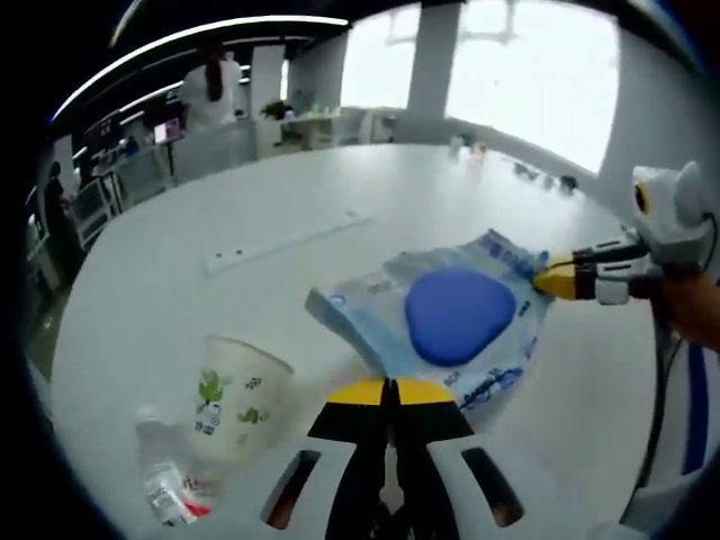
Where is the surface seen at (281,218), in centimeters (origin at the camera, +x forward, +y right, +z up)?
(38.2, -17.6, 10.2)

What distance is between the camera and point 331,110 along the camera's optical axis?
2650mm

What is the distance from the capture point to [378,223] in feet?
1.30

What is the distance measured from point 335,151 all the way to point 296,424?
88.6 cm

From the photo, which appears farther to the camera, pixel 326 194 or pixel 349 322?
pixel 326 194

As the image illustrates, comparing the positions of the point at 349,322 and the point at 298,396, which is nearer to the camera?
the point at 349,322

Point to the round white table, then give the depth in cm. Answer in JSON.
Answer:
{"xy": [280, 204], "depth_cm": 42.6}

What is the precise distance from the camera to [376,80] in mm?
2635

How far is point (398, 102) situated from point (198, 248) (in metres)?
3.27

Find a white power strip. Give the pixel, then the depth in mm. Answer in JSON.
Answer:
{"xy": [287, 242], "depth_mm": 330}

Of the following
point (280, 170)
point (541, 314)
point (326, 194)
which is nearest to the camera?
point (541, 314)

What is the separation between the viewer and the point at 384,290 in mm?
167

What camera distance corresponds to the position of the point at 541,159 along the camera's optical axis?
160.6cm

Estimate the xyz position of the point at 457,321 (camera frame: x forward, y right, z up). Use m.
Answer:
(0.159, 0.052, -0.030)

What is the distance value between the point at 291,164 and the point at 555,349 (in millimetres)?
783

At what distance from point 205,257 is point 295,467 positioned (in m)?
0.35

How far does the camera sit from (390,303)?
0.16 metres

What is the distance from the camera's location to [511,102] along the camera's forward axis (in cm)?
156.5

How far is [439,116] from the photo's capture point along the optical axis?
222.9cm
